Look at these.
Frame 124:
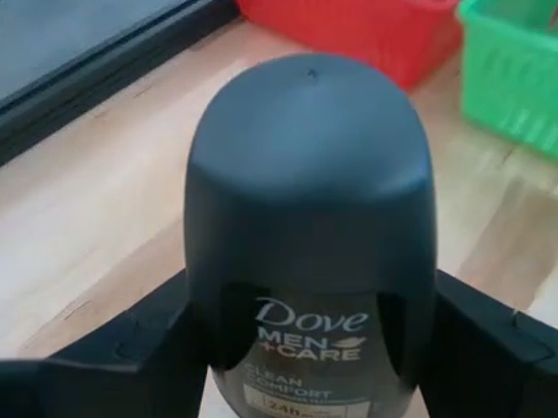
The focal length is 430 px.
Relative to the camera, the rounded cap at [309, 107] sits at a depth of 2.6 inches.
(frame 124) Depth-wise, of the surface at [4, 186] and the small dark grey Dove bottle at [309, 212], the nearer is the small dark grey Dove bottle at [309, 212].
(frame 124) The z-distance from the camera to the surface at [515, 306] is 6.2 inches.
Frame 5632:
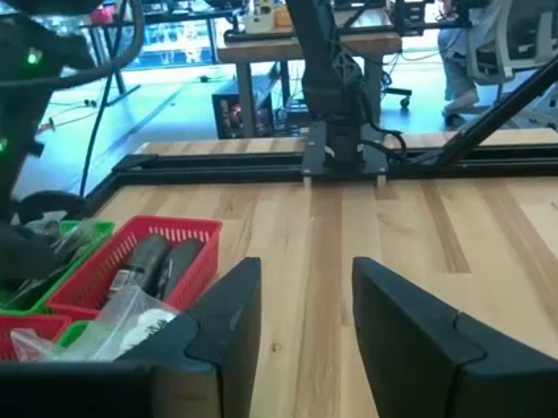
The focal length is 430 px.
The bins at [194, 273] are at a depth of 15.8 inches.
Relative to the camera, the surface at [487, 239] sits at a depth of 19.1 inches.
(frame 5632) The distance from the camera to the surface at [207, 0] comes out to 148.0 inches.
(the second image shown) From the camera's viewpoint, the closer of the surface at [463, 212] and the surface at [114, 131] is the surface at [463, 212].
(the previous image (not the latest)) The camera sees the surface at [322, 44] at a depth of 9.3 inches.
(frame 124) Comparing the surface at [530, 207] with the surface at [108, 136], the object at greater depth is the surface at [108, 136].
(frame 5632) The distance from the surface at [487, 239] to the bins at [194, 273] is 12.9 inches.
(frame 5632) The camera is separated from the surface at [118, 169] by 27.7 inches.
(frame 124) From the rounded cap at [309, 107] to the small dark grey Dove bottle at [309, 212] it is 0.7 inches.
